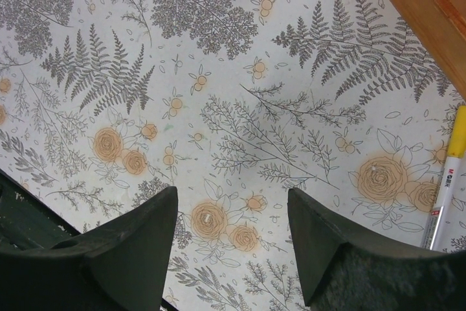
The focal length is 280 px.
In a 1x2 grid whose cells are indexed by decreasing x, which cell contains the wooden tray located at [458, 26], column 1 or column 0?
column 0
Would a rightward sideways sweep of the gripper, in the camera's view, be the direction that could clip the white pen located at [464, 122]?
yes
Assuming x increases rightward, does the white pen located at [464, 122] have a larger x-coordinate than the image's centre pixel?
yes
